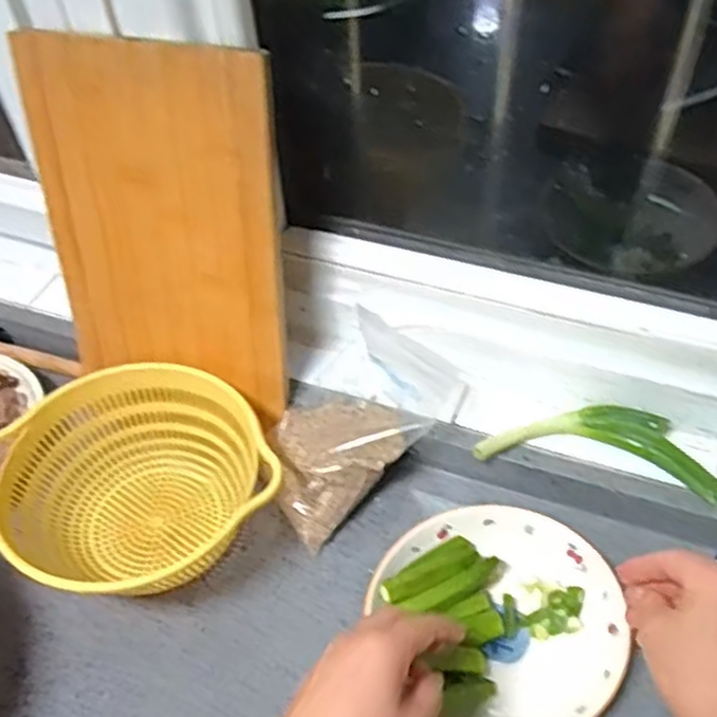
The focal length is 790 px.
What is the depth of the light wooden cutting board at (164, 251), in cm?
57.1
